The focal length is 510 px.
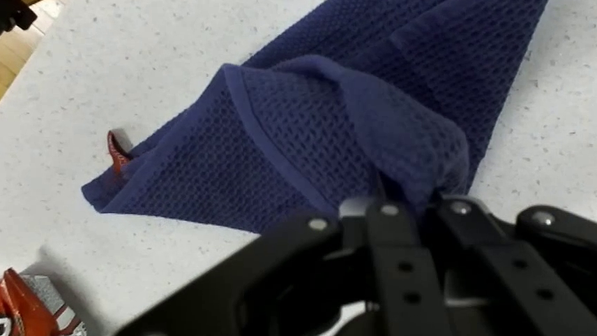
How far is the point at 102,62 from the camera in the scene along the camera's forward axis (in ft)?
0.998

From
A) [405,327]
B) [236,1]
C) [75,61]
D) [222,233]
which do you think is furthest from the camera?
[222,233]

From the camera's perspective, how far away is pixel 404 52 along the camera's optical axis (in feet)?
0.813

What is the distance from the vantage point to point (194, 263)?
399 mm

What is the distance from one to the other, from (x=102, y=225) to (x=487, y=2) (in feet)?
1.022

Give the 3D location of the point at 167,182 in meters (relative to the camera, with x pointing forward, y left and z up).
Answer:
(0.314, 0.080, -0.009)

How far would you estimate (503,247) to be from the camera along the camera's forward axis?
10.3 centimetres

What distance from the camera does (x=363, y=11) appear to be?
246 millimetres

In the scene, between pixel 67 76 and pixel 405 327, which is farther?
pixel 67 76

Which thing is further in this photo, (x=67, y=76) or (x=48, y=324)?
(x=48, y=324)

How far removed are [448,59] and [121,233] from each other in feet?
0.910

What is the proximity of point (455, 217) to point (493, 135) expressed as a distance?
181 mm

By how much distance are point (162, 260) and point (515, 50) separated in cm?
29.7

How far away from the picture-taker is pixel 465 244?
0.111 m

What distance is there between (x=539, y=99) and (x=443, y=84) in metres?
0.060

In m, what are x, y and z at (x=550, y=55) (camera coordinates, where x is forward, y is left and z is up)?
(0.254, -0.128, 0.057)

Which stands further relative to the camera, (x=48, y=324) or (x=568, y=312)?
(x=48, y=324)

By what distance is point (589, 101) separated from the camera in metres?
0.265

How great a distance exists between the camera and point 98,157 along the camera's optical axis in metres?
0.351

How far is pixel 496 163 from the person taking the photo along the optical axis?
0.979 feet

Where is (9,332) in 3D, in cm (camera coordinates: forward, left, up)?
(40.0, 22.0, -12.5)

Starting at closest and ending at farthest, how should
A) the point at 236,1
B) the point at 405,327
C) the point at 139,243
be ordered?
the point at 405,327
the point at 236,1
the point at 139,243

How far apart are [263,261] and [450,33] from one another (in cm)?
16.9
